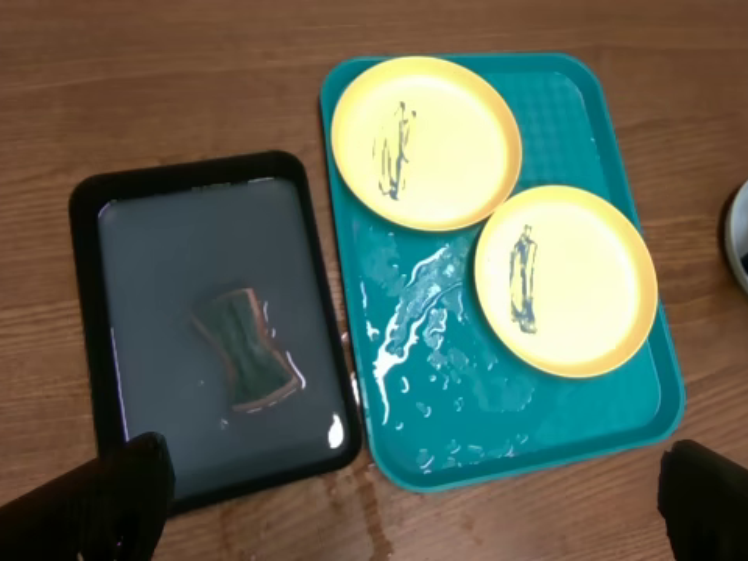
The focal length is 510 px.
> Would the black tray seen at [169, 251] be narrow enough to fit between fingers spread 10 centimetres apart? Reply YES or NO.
NO
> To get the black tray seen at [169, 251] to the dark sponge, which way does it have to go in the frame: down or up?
Down
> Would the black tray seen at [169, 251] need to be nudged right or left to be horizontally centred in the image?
Right
